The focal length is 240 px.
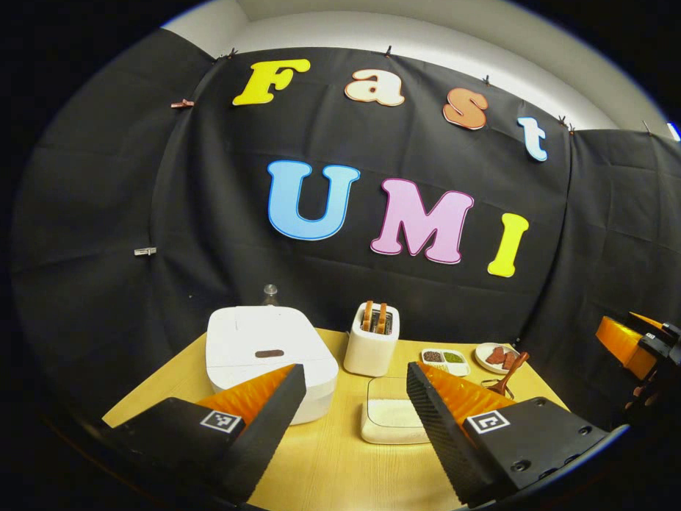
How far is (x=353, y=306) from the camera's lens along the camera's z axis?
2.765ft

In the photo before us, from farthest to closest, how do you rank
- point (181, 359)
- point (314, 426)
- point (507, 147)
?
1. point (507, 147)
2. point (181, 359)
3. point (314, 426)

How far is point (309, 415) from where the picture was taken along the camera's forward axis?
34.0cm

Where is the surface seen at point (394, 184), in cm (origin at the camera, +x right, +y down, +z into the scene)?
(18.0, -27.7, 75.4)

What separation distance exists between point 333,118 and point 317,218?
428mm

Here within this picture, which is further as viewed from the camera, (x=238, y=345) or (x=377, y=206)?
(x=377, y=206)

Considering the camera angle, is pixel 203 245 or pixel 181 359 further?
pixel 203 245

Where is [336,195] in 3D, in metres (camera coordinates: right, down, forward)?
(-0.014, -0.234, 0.778)

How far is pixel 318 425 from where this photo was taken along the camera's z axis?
14.58 inches

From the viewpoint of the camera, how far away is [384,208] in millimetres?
777

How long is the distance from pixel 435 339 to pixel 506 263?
439 mm

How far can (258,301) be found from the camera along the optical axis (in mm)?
841

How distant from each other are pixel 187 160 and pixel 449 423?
1.080 m

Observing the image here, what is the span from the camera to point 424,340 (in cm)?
81.5

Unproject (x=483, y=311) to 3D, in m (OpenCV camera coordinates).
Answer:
(0.562, 0.250, 0.778)

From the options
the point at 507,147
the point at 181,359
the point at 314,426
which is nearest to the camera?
the point at 314,426

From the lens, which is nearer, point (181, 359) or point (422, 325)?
point (181, 359)

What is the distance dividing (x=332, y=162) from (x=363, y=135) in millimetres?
159

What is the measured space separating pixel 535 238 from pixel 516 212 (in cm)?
15.6

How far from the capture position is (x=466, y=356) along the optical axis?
0.657 metres

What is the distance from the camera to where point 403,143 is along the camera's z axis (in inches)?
28.29

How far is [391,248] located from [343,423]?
0.627 m

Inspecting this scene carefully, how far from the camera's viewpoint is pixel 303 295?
2.772ft
